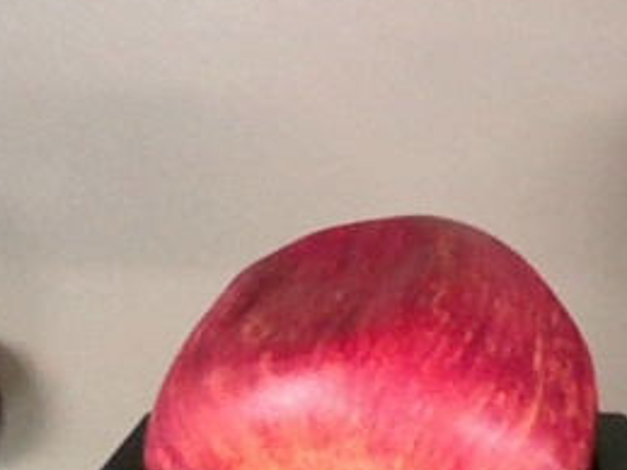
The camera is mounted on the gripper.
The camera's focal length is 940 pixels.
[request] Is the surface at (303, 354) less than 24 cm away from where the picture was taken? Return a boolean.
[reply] true
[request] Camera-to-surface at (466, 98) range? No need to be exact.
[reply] 33 cm
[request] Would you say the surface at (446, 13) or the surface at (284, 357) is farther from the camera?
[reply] the surface at (446, 13)
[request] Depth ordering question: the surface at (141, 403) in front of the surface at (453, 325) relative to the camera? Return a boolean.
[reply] false
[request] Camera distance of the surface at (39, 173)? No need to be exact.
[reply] 39 cm
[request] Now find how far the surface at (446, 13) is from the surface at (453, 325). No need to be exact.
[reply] 22 cm
